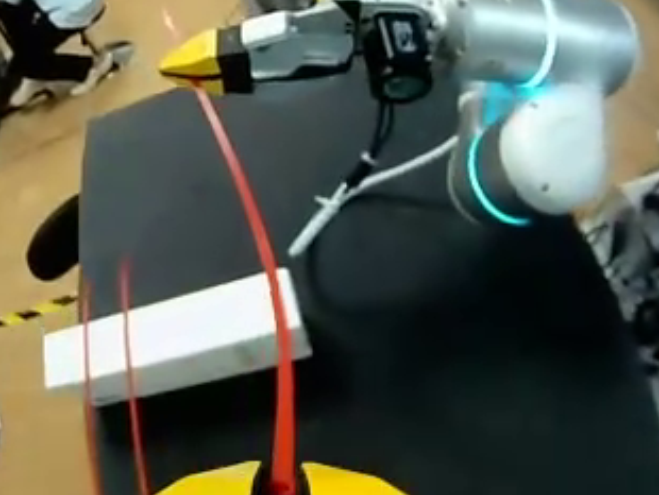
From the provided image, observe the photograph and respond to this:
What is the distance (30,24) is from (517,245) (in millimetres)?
2215

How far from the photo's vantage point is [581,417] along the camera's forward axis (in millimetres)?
436

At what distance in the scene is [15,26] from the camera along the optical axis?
1.58 metres

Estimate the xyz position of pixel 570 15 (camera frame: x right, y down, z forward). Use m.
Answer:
(0.196, -0.186, 0.288)

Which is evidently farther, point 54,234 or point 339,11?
point 54,234

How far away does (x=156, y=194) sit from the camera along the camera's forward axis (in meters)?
0.63

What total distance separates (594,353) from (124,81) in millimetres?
2277

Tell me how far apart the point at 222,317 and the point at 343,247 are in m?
0.20

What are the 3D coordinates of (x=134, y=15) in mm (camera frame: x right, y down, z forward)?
(-1179, -1482, 2373)

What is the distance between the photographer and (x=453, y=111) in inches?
25.97

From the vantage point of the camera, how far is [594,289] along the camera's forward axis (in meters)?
0.51

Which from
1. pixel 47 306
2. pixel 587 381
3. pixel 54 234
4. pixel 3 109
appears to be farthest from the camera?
pixel 3 109

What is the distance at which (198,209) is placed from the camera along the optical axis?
608mm

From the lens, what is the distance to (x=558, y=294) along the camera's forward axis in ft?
1.67

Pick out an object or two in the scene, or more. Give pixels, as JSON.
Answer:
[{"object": "thin red tape", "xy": [281, 328]}]

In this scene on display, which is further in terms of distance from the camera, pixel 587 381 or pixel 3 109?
pixel 3 109

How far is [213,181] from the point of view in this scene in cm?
62.9

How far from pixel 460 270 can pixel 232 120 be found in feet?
1.37
